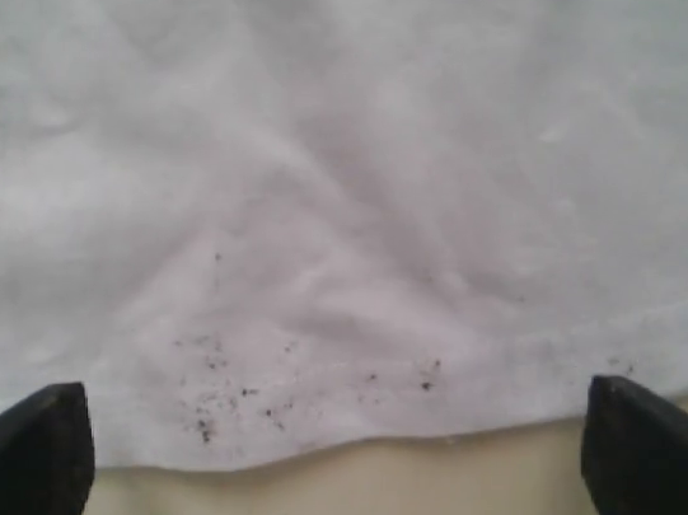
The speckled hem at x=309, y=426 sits 2 cm from the gripper's fingertips.
